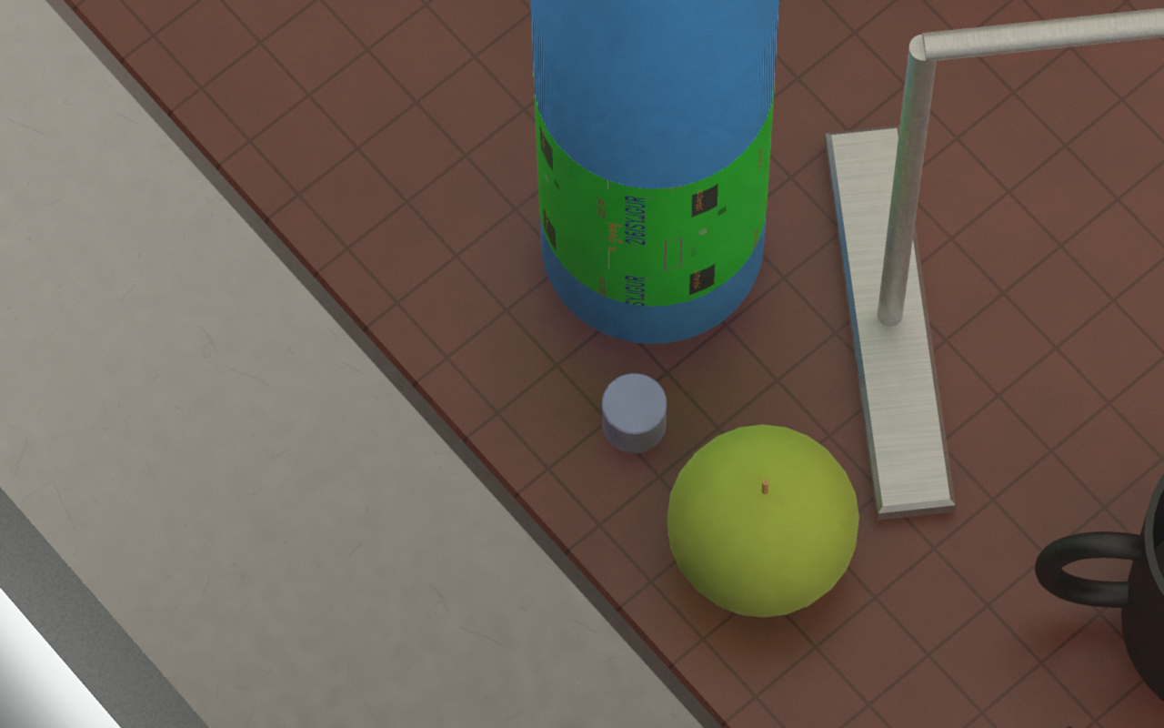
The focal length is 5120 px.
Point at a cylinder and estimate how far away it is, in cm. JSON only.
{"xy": [634, 413], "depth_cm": 196.6}
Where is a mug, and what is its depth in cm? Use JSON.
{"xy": [1124, 595], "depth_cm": 193.3}
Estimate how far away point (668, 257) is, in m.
1.919
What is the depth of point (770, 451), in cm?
191.6
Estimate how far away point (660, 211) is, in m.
1.877
